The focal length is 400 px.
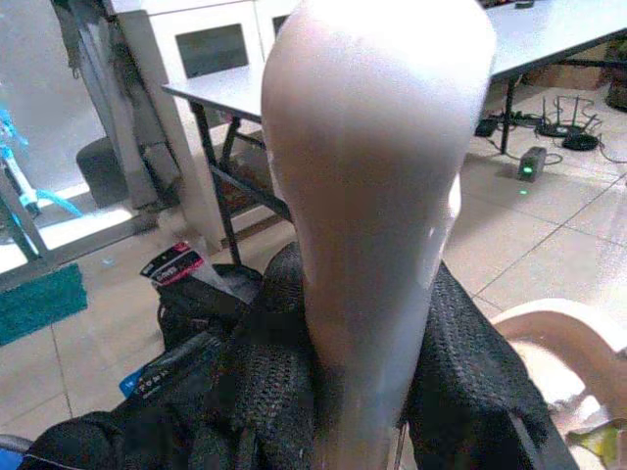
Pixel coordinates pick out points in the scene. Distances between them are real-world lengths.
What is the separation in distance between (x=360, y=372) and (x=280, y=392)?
0.013 m

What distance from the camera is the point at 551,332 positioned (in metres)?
0.579

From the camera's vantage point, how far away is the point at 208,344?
83.3cm

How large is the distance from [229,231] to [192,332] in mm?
410

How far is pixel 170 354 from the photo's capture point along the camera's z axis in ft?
2.639

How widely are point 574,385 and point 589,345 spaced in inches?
2.60

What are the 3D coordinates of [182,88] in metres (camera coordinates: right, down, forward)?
(-0.321, -0.357, 0.942)

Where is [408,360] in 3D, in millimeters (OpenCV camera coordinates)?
(14, 19, 61)

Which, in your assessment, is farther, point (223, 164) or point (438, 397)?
point (223, 164)

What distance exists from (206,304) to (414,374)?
872 mm

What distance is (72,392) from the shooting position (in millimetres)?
1069

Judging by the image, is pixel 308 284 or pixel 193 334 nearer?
pixel 308 284

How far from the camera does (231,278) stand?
1.059 meters

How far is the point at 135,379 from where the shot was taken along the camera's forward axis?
781 mm

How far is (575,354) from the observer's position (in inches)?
22.01

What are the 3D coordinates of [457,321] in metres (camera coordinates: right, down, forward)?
(0.022, 0.013, 0.062)

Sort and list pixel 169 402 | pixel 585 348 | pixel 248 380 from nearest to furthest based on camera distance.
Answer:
pixel 248 380, pixel 585 348, pixel 169 402

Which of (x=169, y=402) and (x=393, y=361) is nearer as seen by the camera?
(x=393, y=361)

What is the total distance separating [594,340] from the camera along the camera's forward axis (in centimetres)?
52.4

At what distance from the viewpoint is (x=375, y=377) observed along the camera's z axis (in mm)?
61

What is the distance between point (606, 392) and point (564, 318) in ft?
0.339

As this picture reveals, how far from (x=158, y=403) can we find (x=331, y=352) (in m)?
0.820

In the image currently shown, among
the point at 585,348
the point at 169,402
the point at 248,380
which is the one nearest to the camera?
the point at 248,380
